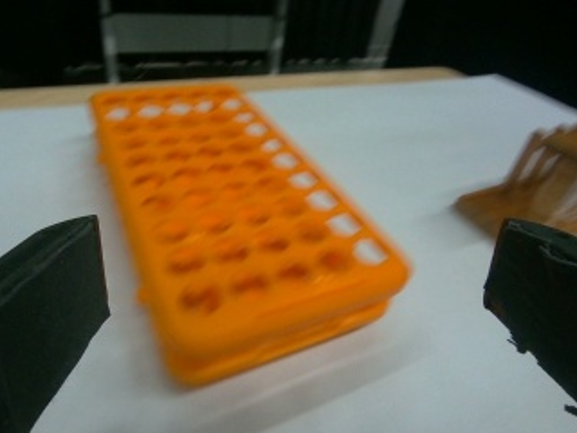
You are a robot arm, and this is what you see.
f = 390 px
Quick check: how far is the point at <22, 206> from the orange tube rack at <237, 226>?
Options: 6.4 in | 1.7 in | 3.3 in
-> 6.4 in
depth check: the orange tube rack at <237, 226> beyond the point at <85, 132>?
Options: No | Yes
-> No
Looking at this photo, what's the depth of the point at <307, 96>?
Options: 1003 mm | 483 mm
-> 483 mm
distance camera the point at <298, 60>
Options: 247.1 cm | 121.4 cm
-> 247.1 cm
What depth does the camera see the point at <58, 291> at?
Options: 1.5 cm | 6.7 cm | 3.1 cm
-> 6.7 cm
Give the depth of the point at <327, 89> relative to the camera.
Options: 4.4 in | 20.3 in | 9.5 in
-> 20.3 in
